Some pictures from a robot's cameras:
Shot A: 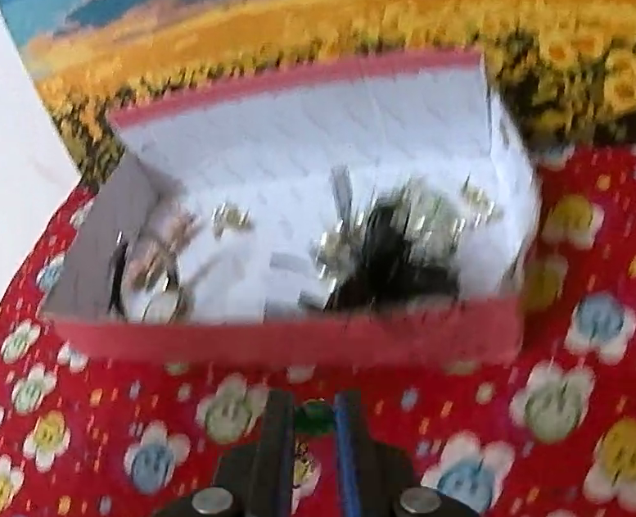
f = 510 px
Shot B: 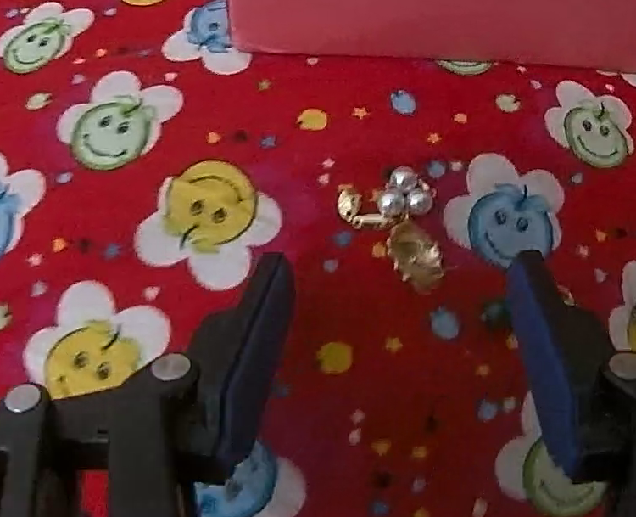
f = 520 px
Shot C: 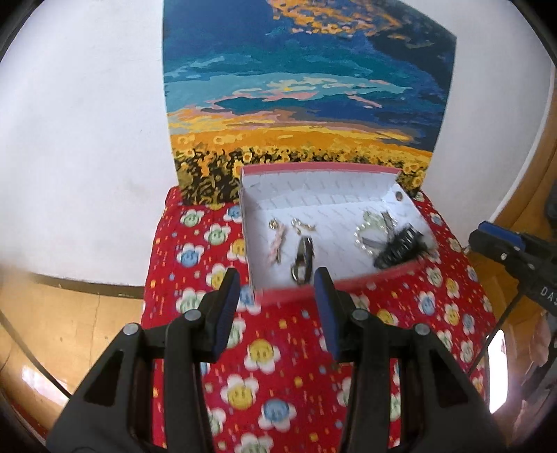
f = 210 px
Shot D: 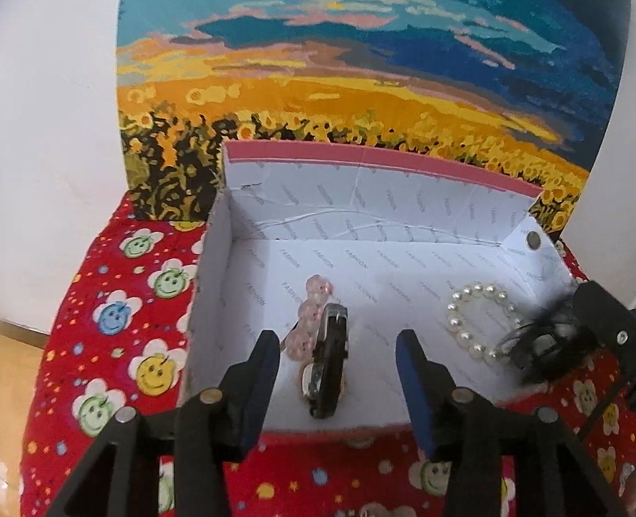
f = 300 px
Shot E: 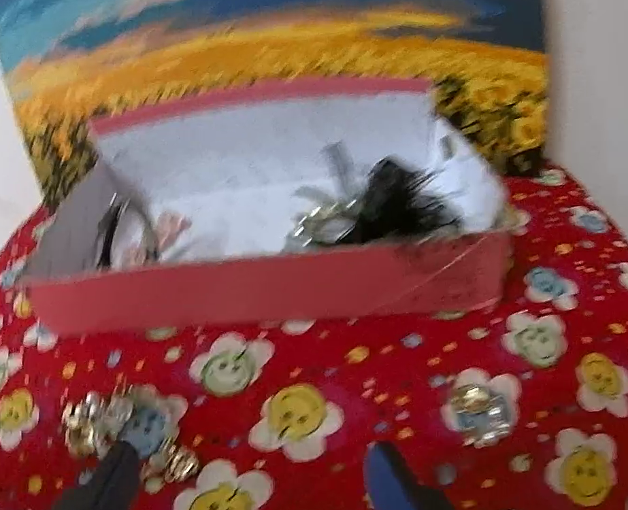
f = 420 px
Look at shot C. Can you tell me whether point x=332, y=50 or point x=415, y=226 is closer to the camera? point x=332, y=50
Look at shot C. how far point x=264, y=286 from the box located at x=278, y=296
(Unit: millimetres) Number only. 36
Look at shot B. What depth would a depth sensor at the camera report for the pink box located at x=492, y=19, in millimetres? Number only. 147
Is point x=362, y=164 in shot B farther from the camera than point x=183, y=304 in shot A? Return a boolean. false
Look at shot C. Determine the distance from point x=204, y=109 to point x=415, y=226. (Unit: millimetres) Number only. 381
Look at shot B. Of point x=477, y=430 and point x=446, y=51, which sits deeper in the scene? point x=446, y=51
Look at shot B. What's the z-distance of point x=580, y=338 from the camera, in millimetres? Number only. 85
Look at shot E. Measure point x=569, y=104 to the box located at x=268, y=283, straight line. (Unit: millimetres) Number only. 373
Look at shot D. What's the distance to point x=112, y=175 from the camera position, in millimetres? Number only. 273
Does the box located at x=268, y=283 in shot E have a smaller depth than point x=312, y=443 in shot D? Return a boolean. false
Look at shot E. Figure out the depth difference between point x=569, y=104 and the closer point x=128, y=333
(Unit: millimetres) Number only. 133
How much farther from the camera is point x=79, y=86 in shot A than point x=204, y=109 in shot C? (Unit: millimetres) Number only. 130
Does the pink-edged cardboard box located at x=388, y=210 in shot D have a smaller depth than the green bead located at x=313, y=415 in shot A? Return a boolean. false
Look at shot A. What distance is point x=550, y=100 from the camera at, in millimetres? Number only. 304
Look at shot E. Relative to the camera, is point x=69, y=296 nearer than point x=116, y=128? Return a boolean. true
